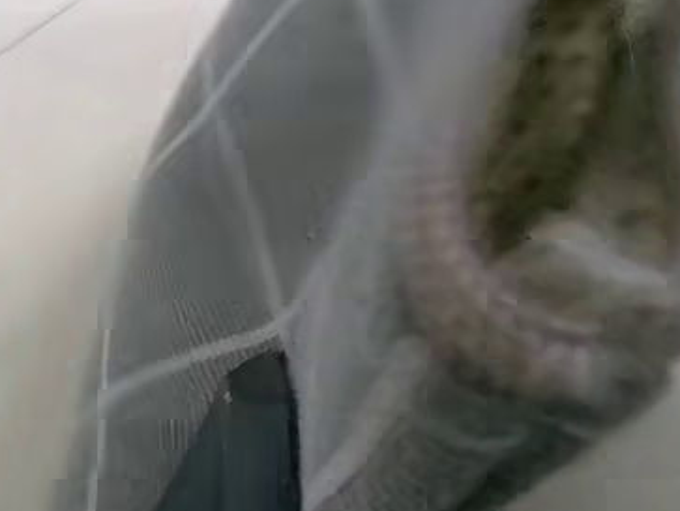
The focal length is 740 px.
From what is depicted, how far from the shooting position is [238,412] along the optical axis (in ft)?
0.231

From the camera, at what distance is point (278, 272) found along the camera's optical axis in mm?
97

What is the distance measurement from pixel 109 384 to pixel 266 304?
1.76 inches

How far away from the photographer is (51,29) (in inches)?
10.54

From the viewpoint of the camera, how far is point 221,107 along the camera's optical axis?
0.131 m

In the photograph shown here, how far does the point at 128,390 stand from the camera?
119mm

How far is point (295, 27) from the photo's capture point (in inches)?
4.76

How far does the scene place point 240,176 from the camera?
4.53 inches

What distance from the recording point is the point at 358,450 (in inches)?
2.42

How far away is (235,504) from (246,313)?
0.043 metres

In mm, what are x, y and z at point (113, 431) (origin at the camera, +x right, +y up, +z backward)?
(-37, -29, -115)

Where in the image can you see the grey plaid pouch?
[398, 253]

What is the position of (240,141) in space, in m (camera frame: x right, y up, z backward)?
(-0.016, 0.018, -0.120)
